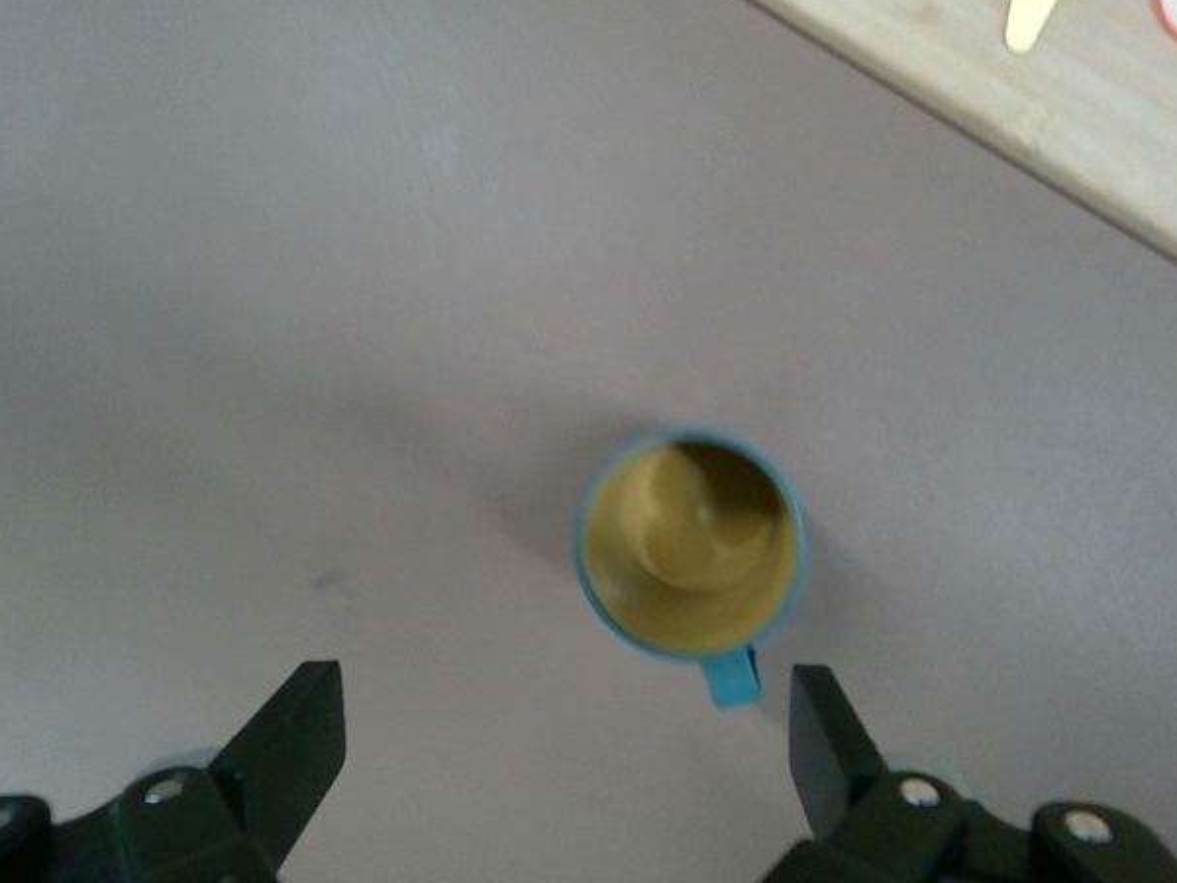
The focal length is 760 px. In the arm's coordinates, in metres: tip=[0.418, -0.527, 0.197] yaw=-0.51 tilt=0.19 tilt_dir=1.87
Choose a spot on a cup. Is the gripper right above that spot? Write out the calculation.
Cup: at (689, 534)
Where the gripper would land: (652, 572)
Error right in the image ≈ 0.017 m
Error up in the image ≈ 0.016 m
Image right, in the arm's axes = (cos(yaw), sin(yaw)) = (cos(-0.51), sin(-0.51)) = (0.873, -0.488)
Image up, in the arm's axes = (-sin(yaw), cos(yaw)) = (0.488, 0.873)
Move = error right × image right + error up × image up = 0.017 × (0.873, -0.488) + 0.016 × (0.488, 0.873) = (0.023, 0.006) m
Target = tip + move = (0.418, -0.527) + (0.023, 0.006) = (0.441, -0.521) m
Length of the move = √(0.023² + 0.006²) = 0.024 m
Lined up (within 0.02 m)? 0.024 ≥ 0.02, so no
